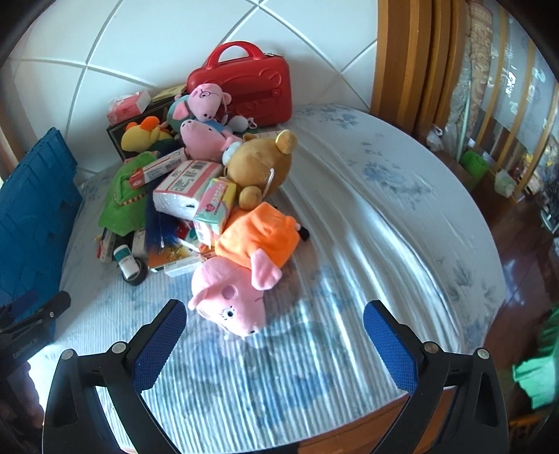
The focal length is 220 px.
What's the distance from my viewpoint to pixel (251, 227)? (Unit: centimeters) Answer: 29.0
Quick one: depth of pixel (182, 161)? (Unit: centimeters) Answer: 38.5
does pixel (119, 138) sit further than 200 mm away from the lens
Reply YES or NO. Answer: YES
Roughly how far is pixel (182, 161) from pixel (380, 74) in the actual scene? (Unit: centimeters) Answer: 77.4
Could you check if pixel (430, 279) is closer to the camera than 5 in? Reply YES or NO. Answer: NO
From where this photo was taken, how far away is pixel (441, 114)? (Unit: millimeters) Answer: 685
